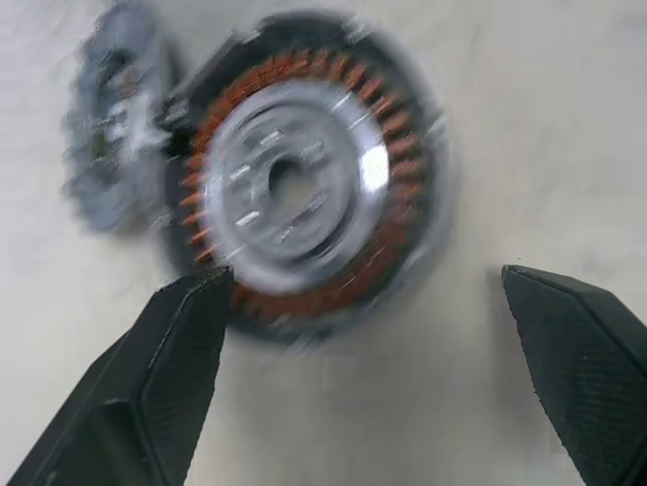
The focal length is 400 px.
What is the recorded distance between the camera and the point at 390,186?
0.346 ft

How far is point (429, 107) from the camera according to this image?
4.25 inches

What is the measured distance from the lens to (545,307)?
0.266 feet

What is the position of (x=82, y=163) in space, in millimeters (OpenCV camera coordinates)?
(-101, -34, 164)

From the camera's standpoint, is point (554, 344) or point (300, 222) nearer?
point (554, 344)

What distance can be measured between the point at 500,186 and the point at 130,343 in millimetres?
92

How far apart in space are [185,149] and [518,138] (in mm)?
104

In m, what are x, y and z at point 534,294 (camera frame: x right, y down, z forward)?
(0.044, 0.010, 0.085)

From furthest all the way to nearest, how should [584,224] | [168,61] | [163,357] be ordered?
[168,61]
[584,224]
[163,357]

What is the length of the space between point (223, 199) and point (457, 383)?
0.09 m

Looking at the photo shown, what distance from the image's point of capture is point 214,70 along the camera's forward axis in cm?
12.9

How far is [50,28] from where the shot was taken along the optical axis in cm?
19.8

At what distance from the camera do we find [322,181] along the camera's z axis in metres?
0.11

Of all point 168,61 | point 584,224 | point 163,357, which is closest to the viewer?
point 163,357

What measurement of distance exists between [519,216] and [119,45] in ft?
0.51

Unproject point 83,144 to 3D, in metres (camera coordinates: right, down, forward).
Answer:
(-0.101, -0.042, 0.165)

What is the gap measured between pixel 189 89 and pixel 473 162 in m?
0.09

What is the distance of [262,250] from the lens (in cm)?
11.8

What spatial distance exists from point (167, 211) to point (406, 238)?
0.274 ft

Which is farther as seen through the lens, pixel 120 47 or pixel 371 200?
pixel 120 47

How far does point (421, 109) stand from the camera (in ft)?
0.35

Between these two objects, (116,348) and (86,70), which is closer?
(116,348)

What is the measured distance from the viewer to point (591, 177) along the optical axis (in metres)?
0.10
